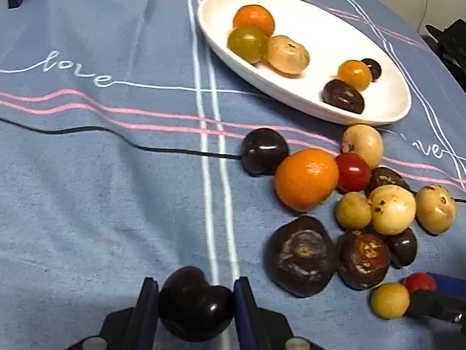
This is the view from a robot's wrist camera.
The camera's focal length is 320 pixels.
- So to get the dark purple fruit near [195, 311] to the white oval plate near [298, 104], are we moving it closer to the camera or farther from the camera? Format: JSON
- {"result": "farther"}
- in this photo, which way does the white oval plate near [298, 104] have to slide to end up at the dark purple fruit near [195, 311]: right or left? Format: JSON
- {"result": "left"}
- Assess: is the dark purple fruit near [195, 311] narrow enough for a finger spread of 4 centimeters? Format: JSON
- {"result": true}
